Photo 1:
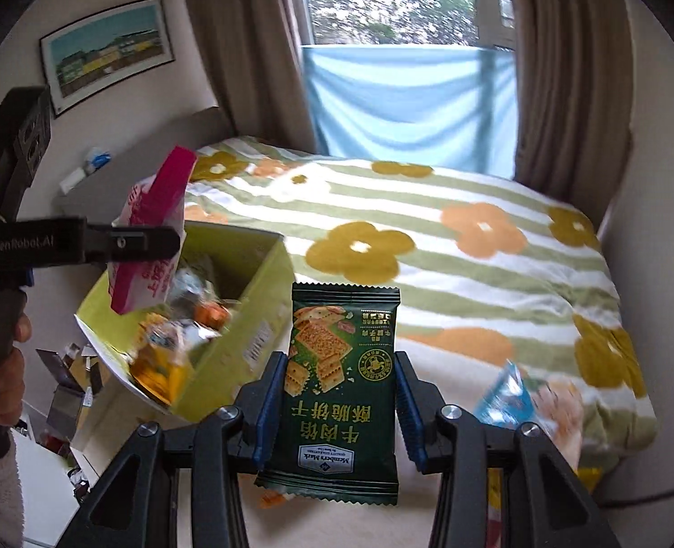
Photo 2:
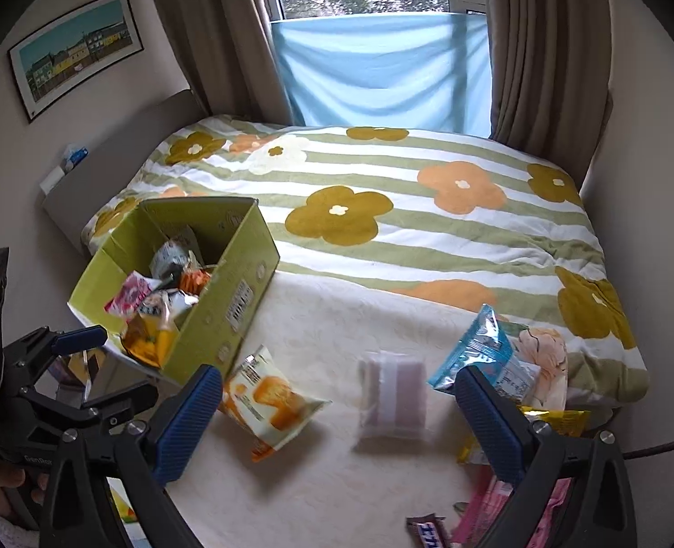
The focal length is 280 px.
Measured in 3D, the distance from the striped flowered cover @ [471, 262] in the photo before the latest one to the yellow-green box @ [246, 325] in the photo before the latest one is 62 cm.
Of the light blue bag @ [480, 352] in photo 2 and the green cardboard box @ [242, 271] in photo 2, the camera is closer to the light blue bag.
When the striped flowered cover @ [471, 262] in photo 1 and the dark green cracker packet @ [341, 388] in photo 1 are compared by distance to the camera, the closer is the dark green cracker packet.
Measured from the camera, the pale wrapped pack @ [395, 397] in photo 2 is 26 cm away.
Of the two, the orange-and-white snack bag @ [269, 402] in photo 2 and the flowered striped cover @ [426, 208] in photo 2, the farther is the flowered striped cover.
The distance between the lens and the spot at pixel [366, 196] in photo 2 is 82 cm.
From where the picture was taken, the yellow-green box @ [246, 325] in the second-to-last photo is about 29 cm away.
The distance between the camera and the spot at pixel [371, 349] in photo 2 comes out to 33 cm.
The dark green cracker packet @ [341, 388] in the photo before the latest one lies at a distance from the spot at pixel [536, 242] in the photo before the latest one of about 89 cm.
